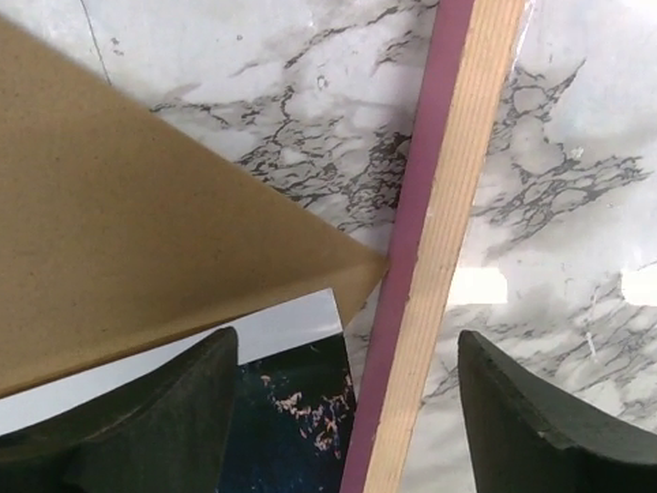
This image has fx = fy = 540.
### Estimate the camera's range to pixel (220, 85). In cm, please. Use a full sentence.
Pixel (220, 85) is at a depth of 14.9 centimetres.

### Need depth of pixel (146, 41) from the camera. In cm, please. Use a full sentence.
The estimated depth of pixel (146, 41) from the camera is 14.0 centimetres.

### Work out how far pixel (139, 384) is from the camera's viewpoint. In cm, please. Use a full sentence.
The distance between the camera and pixel (139, 384) comes out to 10.4 centimetres.

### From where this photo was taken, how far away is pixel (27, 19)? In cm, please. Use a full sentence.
From where the picture was taken, pixel (27, 19) is about 13.3 centimetres away.

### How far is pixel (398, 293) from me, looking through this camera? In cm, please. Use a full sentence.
In camera coordinates, pixel (398, 293) has a depth of 17.4 centimetres.

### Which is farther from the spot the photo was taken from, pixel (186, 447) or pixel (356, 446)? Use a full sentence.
Given pixel (186, 447) and pixel (356, 446), the farther one from the lens is pixel (356, 446).

